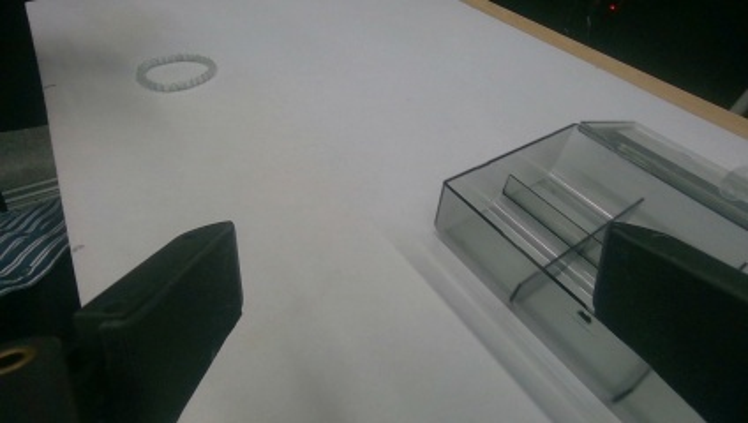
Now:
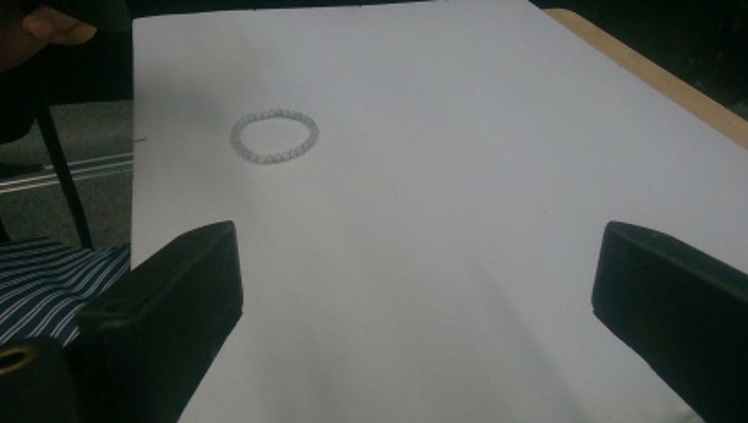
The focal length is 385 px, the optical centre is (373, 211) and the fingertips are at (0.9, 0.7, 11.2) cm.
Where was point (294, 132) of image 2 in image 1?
[195, 69]
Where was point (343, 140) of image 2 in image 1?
[239, 70]
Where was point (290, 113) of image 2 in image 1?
[189, 57]
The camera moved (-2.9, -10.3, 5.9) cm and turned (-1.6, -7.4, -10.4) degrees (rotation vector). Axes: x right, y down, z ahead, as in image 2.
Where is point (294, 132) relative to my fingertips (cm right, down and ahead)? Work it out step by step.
Same point in image 1: (195, 69)
Lens distortion: small
Corrected for the turn = (195, 69) rotated by (1.6, 7.4, 10.4) degrees = (278, 39)
Disparity in y = 39 - 132 = -93 px
Pixels from centre = 39 - 211 = -172 px
Depth = (focal length * move down - pixels from centre * move ahead) / disparity = (385 * (-10.3) - (-172) * 5.9) / (-93) = (-3965.5 - (-1014.8)) / (-93) = -2950.7 / (-93) = 31.7 cm
Right of the camera = (x - centre x) * depth / focal length = (294 - 373) * 31.7 / 385 = -6.5 cm
Down from the camera = (y - centre y) * depth / focal length = (132 - 211) * 31.7 / 385 = -6.5 cm
From the fingertips = (right, down, depth) - fingertips = (-6.5, -6.5, 31.7) - (0.9, 0.7, 11.2) = (-7.4, -7.2, 20.5) cm
Is that point where the fingertips would close? no
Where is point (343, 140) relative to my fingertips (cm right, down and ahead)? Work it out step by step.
Same point in image 1: (239, 70)
Lens distortion: small
Corrected for the turn = (239, 70) rotated by (1.6, 7.4, 10.4) degrees = (319, 45)
Disparity in y = 45 - 140 = -95 px
Pixels from centre = 45 - 211 = -166 px
Depth = (focal length * move down - pixels from centre * move ahead) / disparity = (385 * (-10.3) - (-166) * 5.9) / (-95) = (-3965.5 - (-979.4)) / (-95) = -2986.1 / (-95) = 31.4 cm
Right of the camera = (x - centre x) * depth / focal length = (343 - 373) * 31.4 / 385 = -2.4 cm
Down from the camera = (y - centre y) * depth / focal length = (140 - 211) * 31.4 / 385 = -5.8 cm
From the fingertips = (right, down, depth) - fingertips = (-2.4, -5.8, 31.4) - (0.9, 0.7, 11.2) = (-3.3, -6.5, 20.2) cm
Is that point where the fingertips would close? no
